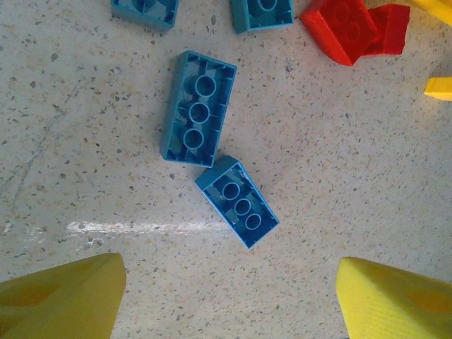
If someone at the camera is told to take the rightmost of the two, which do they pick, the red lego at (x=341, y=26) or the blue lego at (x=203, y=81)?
the red lego

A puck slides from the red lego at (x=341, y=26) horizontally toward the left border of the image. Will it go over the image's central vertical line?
yes

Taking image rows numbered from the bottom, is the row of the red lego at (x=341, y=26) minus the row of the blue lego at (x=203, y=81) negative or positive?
positive

